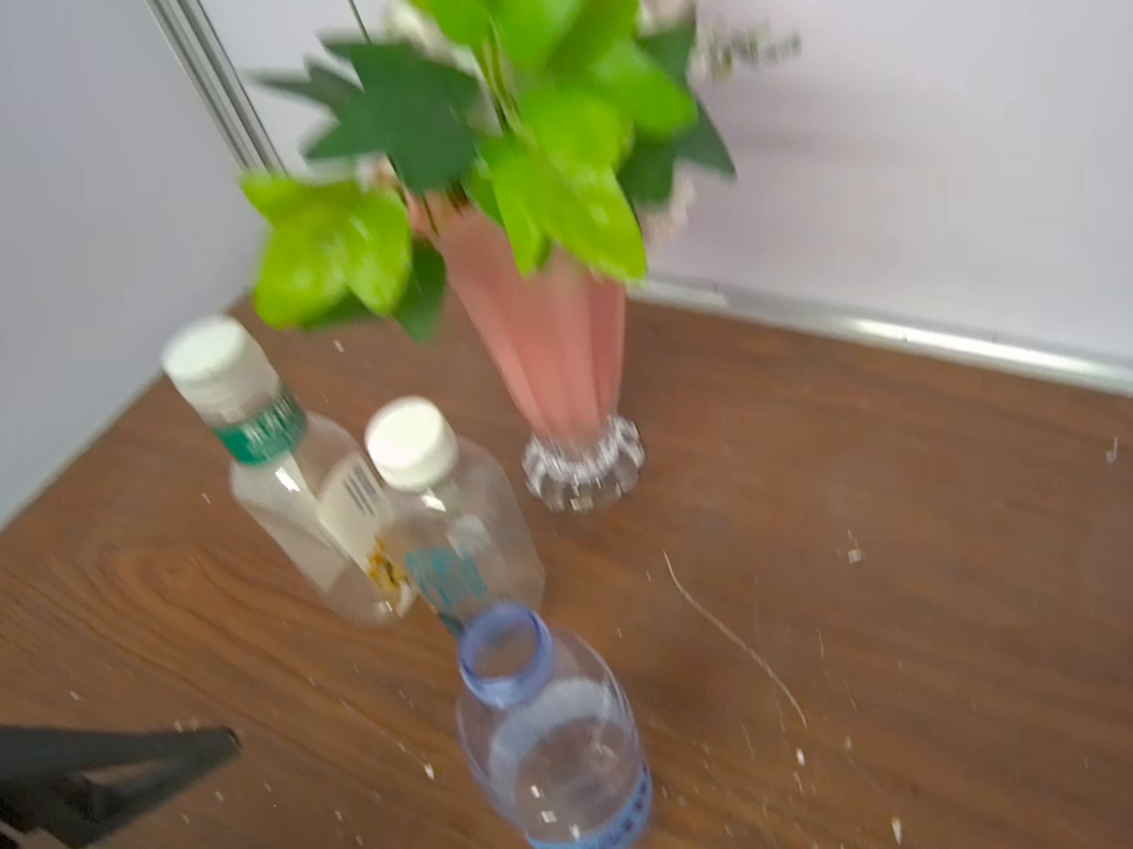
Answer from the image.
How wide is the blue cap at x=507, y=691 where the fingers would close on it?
3 cm
